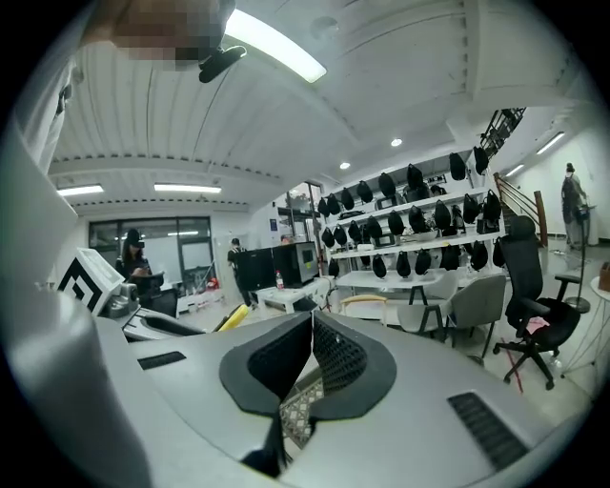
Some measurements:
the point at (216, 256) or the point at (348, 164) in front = point at (216, 256)
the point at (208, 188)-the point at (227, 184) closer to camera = point at (208, 188)
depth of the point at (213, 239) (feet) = 11
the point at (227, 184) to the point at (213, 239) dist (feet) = 5
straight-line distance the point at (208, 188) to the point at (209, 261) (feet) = 7
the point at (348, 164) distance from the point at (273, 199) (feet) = 14
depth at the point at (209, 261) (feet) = 12
